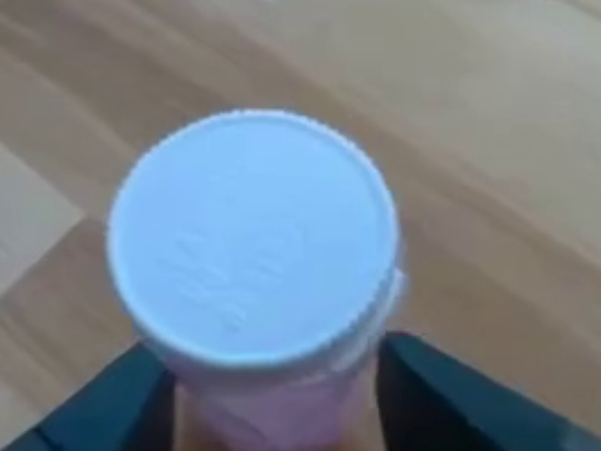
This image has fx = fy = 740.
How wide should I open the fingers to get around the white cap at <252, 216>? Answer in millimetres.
27 mm
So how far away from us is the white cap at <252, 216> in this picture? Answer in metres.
0.068 m
